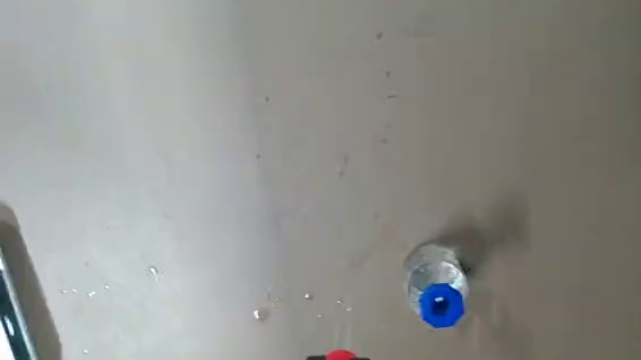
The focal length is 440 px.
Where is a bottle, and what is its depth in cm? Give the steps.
Pixel: (436, 276)
Endpoints: (406, 287), (467, 282)
Size in the image = sqrt((467 - 406)^2 + (287 - 282)^2) = 61 px
Physical size: about 5.4 cm
Depth = focal length * physical size / size in the image = 440 * 5.4 / 61 = 39.0 cm
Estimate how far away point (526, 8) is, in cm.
39.1
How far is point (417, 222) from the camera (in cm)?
43.9
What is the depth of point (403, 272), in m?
0.45
